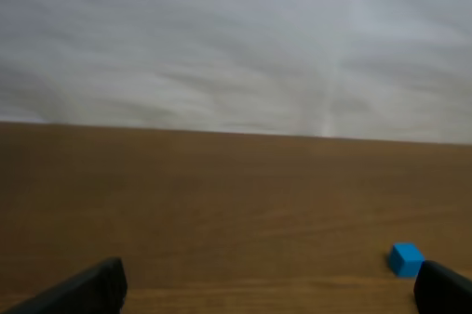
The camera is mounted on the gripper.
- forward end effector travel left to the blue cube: 0.192 m
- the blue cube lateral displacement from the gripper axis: right 0.144 m
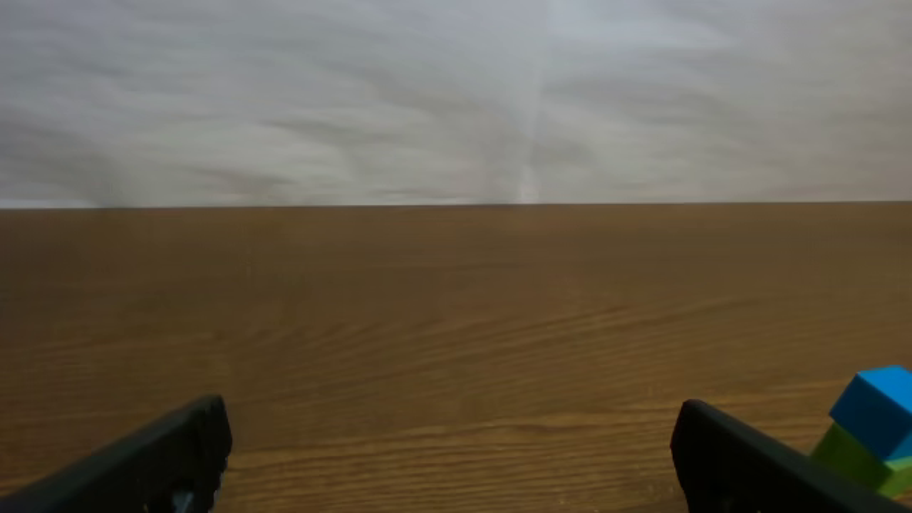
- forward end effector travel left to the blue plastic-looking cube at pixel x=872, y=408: 0.100 m
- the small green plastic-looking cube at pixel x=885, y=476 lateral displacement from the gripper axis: right 0.196 m
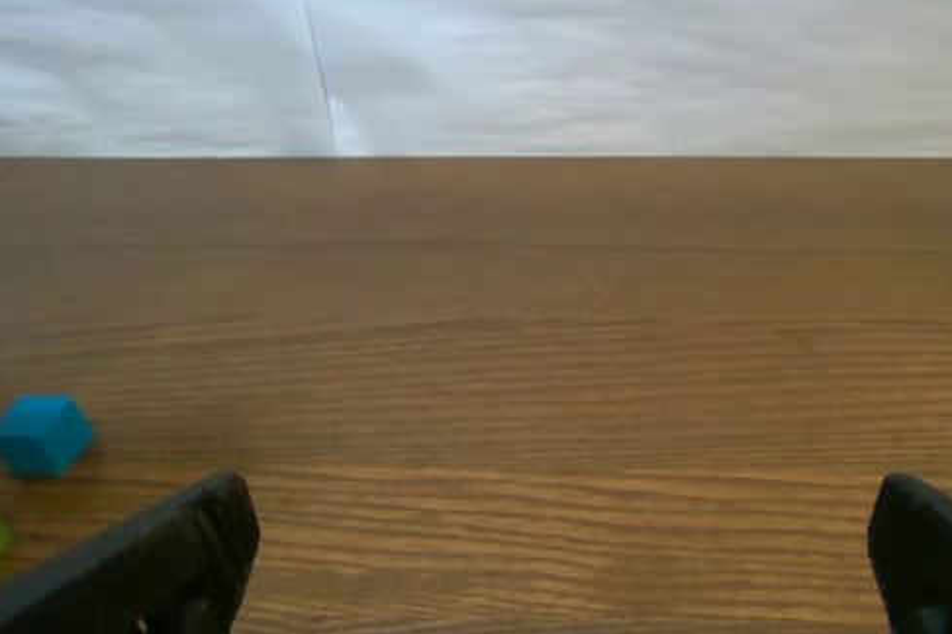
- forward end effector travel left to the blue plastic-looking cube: 0.154 m
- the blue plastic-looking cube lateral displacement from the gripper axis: left 0.243 m
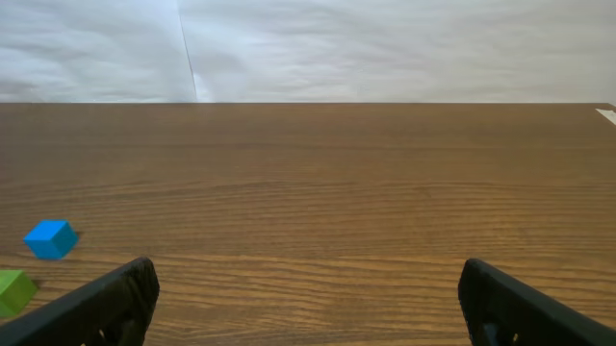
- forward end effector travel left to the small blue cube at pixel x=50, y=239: 0.153 m
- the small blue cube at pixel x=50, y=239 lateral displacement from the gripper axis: left 0.244 m
